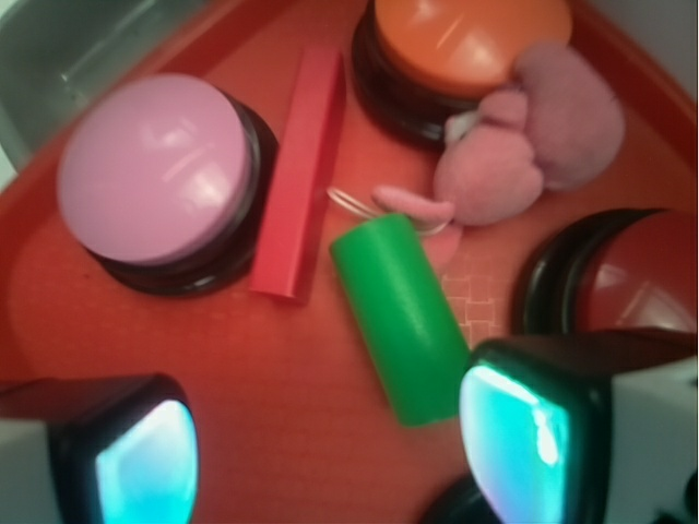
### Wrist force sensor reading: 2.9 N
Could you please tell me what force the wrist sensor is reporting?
The wrist force sensor is reporting 2.9 N.

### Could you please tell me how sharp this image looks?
Slightly blurry and soft.

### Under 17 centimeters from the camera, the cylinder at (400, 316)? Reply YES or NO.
YES

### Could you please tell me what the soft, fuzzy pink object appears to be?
It appears to be a small plush toy.

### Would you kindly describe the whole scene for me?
A red-orange tray holds several round, domed buttons on black bases, along with a green cylinder, a long red block and a pink plush item. Two gripper fingers with glowing blue-green surfaces reach in from the bottom of the view.

